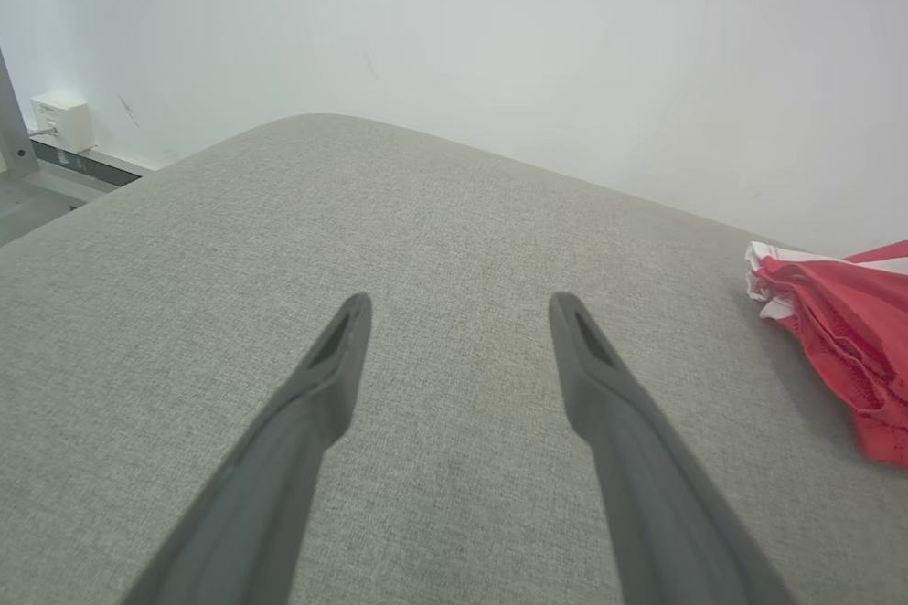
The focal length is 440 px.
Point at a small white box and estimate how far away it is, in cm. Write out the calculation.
Position in the image: (62, 112)
Opposite edges: (57, 94), (70, 151)
Size in pixels = sqrt((70 - 57)^2 + (151 - 94)^2) = 58 px
Real size ≈ 10.3 cm
Distance from the camera = focal length * real size / size in pixels = 440 * 10.3 / 58 = 78.1 cm
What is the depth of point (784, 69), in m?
0.527
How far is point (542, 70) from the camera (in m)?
0.593
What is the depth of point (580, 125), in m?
0.618
